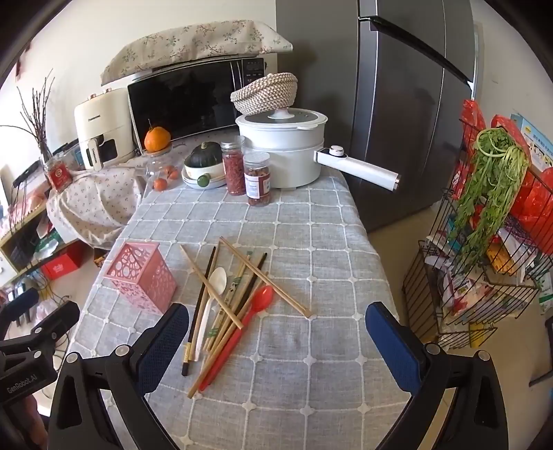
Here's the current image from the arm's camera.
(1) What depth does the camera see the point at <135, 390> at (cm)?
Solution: Close to 4.4 cm.
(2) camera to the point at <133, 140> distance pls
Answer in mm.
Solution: That's 584 mm.
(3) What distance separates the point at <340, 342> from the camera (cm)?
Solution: It's 26.6 cm away.
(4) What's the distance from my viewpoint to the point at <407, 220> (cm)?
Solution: The point at <407, 220> sits about 92.7 cm away.
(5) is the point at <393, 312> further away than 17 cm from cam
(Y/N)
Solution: Y
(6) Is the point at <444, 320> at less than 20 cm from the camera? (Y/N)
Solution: N
